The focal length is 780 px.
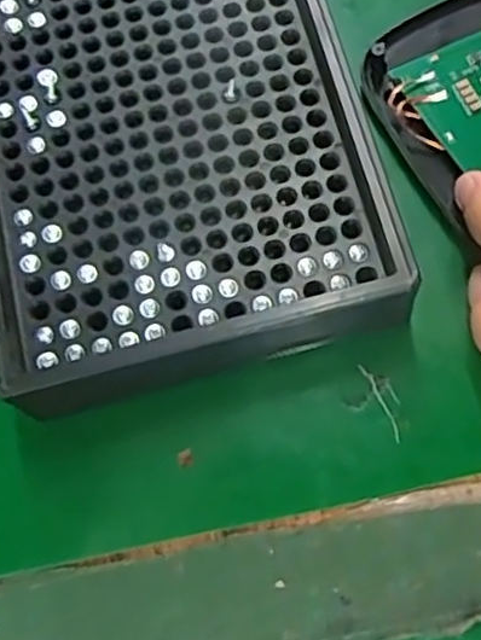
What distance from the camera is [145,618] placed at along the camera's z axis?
166mm

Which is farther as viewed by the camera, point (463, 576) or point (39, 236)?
point (39, 236)

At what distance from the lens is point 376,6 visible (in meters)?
0.210

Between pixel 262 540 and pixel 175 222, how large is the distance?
2.90 inches

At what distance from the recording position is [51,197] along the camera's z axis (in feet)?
0.608

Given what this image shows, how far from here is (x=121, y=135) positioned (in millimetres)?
189

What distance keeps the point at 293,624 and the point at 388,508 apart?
0.032 metres

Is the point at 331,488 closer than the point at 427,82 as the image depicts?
Yes

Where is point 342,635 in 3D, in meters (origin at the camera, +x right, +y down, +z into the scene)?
(0.021, 0.066, 0.160)

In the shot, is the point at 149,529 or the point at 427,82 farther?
the point at 427,82

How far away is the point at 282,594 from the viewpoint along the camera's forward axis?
0.540 feet

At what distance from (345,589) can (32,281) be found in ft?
0.317

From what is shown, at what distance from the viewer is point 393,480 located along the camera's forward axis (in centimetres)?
17.1

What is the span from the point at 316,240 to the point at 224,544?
7.0cm

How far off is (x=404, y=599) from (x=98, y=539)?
67mm

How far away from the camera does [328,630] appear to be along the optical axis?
16.1cm

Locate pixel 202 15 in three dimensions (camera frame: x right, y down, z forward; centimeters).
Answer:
(-0.9, -7.6, 19.7)

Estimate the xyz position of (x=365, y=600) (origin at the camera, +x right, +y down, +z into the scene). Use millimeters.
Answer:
(26, 59, 162)

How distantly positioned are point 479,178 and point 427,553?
0.277 ft

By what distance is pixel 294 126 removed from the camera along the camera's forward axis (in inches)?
7.27

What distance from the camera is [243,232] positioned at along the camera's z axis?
17.8 cm
